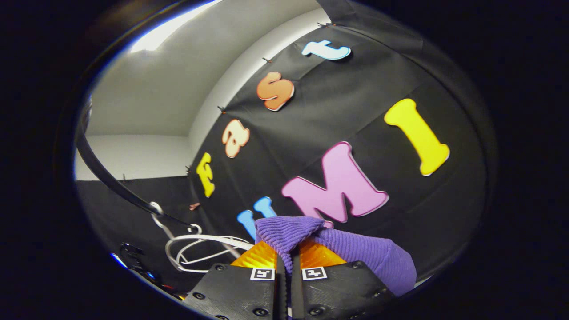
- camera depth of the spot at pixel (178,165): 1.7 metres.
- z offset the spot at pixel (242,82) from the spot at pixel (207,149): 0.3 metres.
- distant one of the spot at pixel (214,82), the spot at pixel (317,73): The spot at pixel (214,82).
